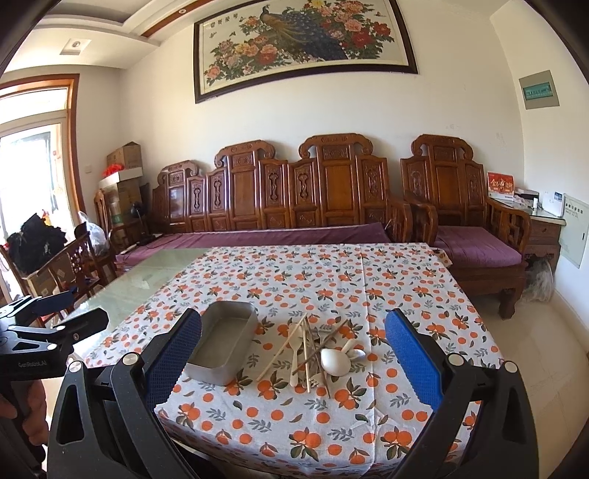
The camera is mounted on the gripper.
Prompt: Which of these is closer to the viewer: the spot at pixel (430, 398) or the spot at pixel (117, 261)?
Response: The spot at pixel (430, 398)

Prompt: Could you estimate how far the spot at pixel (172, 98) is from the camera?
Response: Around 1.6 m

Prompt: need distance the spot at pixel (430, 398) to the spot at pixel (172, 98)
Response: Around 2.4 m

Prompt: How far would I have to move to get from the spot at pixel (140, 116) to the spot at pixel (223, 160) in a straight line?
Response: Around 1.3 m

Prompt: Checking: how far is the spot at pixel (140, 116) from my camera right now?
Response: Around 1.7 m

Prompt: What is the distance between the camera and the spot at pixel (99, 254)?
Response: Around 1.4 m

